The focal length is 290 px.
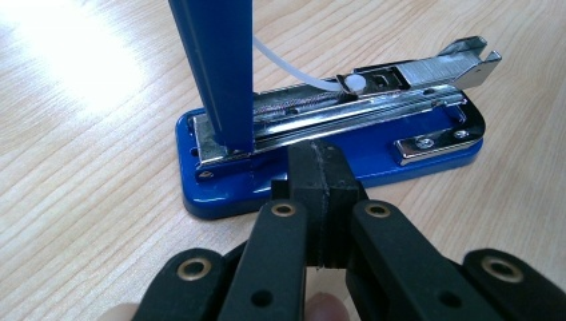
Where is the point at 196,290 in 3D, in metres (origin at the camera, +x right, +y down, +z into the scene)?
(-0.012, 0.018, 0.039)

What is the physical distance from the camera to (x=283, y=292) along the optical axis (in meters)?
0.036

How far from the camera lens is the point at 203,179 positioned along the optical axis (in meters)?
0.108

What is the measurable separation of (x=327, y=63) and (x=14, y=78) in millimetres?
166

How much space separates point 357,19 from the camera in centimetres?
19.3

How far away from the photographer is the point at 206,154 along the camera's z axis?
106 millimetres

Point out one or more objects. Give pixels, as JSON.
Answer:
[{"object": "blue stapler", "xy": [346, 143]}]

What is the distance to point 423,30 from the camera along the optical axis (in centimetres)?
19.0

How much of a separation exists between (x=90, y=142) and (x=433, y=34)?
20.7cm

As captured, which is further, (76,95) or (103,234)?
(76,95)

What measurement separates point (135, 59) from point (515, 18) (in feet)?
0.829

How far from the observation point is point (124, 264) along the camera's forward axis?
0.101m

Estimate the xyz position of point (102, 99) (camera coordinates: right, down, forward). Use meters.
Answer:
(-0.090, -0.030, 0.143)

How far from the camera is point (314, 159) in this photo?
75 mm

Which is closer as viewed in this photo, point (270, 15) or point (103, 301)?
point (103, 301)

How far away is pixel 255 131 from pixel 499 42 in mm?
183

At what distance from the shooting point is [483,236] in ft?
0.375

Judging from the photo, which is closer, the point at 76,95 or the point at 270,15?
the point at 76,95
